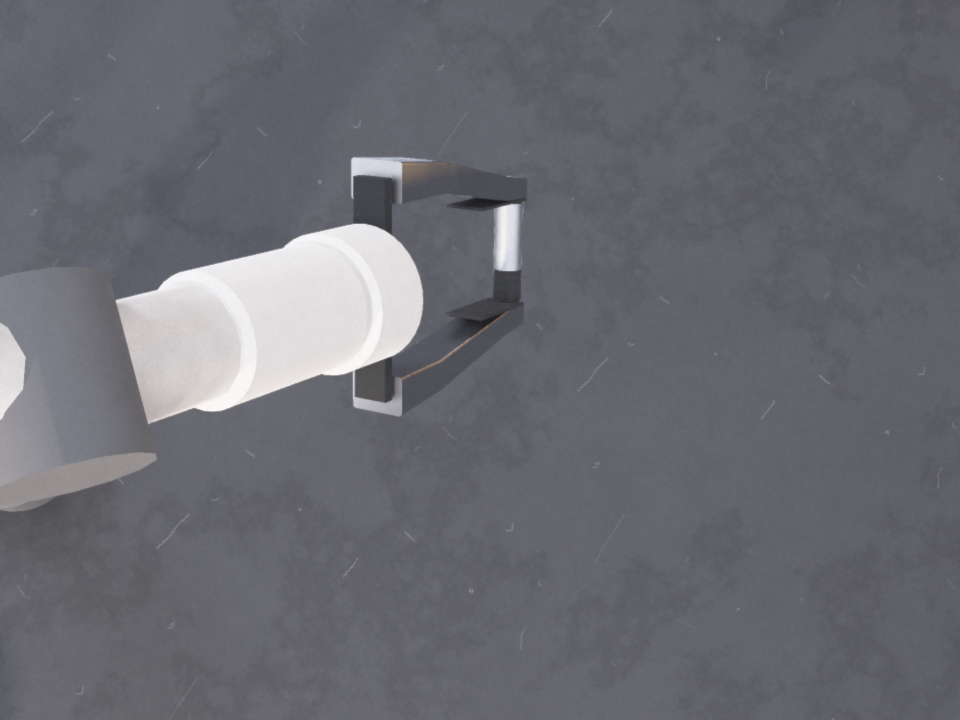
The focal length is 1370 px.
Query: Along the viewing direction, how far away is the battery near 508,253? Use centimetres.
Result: 68.4 cm.
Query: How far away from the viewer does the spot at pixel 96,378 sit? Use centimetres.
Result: 42.3 cm.
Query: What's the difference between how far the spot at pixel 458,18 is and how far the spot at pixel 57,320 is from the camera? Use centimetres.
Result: 43.5 cm.
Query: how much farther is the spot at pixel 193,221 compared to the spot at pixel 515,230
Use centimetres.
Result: 15.1 cm.
